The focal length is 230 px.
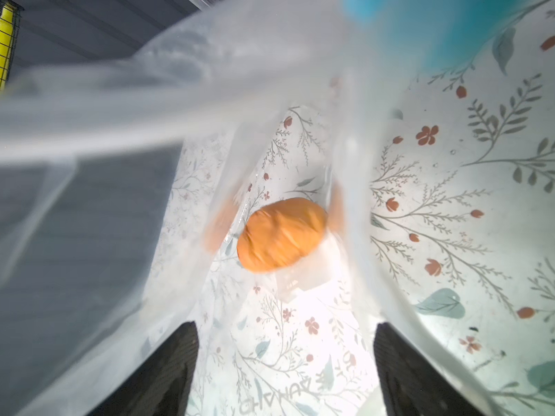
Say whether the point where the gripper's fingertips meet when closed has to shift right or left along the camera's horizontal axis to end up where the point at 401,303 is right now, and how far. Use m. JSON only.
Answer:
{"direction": "right", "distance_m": 0.098}

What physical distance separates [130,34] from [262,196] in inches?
17.77

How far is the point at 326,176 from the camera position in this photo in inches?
10.06

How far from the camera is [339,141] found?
0.25m

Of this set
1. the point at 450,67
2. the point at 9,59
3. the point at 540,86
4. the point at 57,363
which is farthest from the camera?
the point at 57,363

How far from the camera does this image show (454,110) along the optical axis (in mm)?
178

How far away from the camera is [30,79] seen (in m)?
0.41

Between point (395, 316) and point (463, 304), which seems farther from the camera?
point (395, 316)

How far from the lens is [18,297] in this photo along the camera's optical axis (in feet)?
1.57

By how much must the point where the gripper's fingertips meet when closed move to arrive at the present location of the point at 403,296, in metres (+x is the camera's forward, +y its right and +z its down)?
(0.092, 0.100, 0.019)

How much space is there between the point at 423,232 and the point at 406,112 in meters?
0.10

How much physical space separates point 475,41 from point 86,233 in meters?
0.69

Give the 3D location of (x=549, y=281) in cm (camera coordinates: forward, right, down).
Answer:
(13.3, 16.2, 4.1)

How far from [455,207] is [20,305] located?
2.421 feet

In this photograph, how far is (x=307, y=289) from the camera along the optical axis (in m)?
0.25

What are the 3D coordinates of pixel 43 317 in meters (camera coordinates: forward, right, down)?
(0.514, -0.490, 0.215)

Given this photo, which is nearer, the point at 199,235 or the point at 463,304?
the point at 463,304

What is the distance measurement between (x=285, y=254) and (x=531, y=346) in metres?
0.16

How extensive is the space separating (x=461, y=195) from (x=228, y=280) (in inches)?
11.95

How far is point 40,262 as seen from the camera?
48.6 cm

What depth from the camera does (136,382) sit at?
0.220 feet

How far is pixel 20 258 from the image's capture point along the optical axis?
46.6 centimetres

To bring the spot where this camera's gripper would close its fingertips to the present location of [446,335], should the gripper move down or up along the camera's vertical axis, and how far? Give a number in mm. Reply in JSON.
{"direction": "down", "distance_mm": 37}

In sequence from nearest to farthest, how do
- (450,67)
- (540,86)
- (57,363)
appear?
(540,86), (450,67), (57,363)

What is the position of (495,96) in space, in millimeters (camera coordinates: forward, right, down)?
(161, 158, -75)

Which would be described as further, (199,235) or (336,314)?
(199,235)

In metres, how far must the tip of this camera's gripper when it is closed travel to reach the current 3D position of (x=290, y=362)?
0.20
